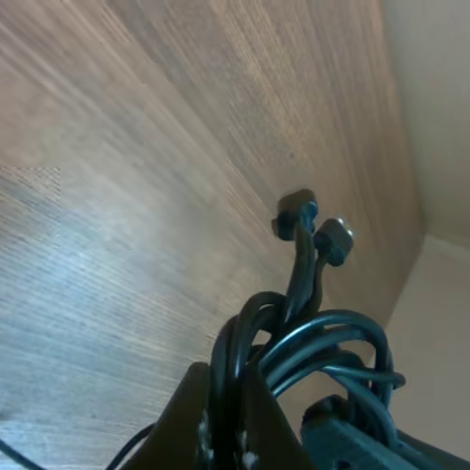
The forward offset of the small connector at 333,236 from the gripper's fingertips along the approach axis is 6.9cm.
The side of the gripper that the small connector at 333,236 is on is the right.
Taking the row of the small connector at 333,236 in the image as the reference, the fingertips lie below it.
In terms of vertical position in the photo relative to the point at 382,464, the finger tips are further up.
